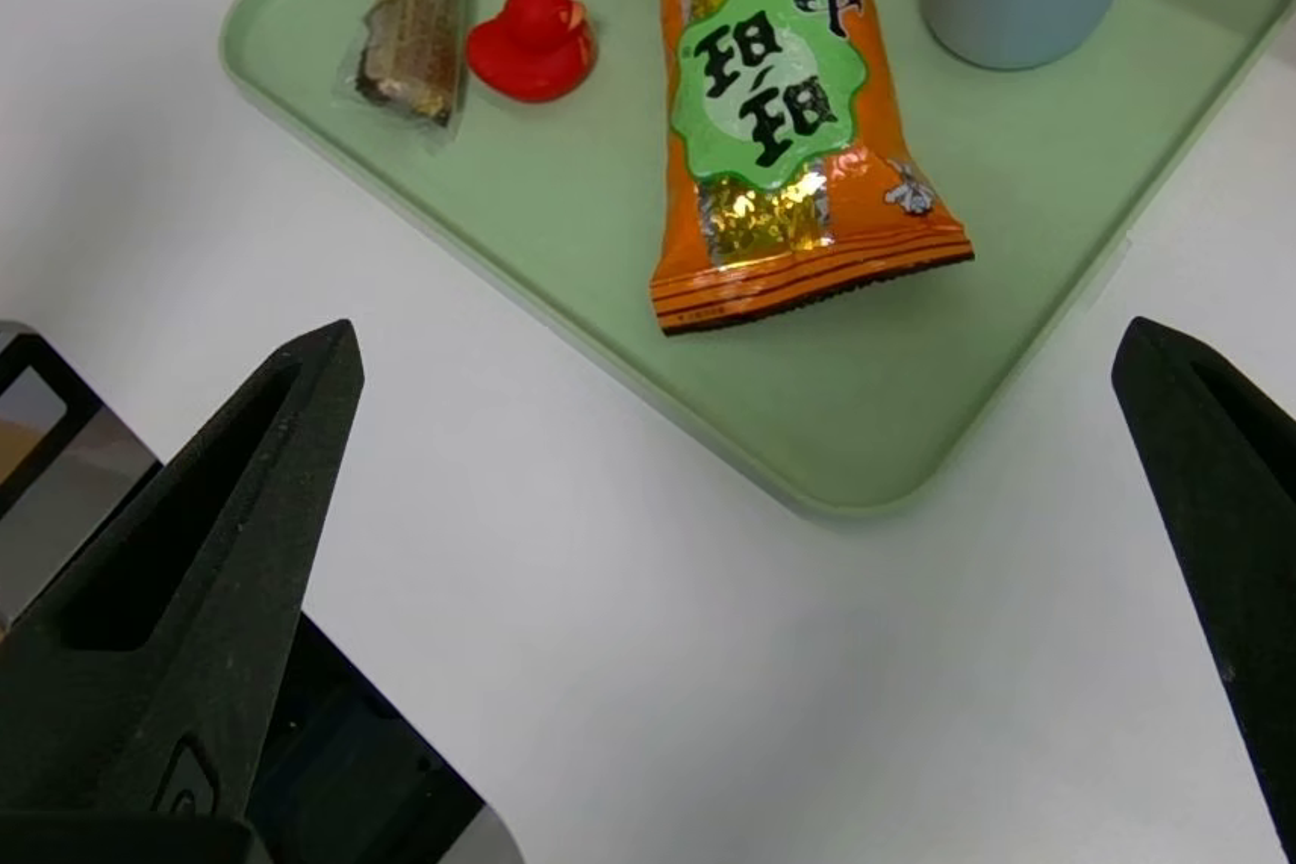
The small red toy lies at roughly 383 mm from the camera.
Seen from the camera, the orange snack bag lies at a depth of 328 mm.
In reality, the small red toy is 47 mm wide.
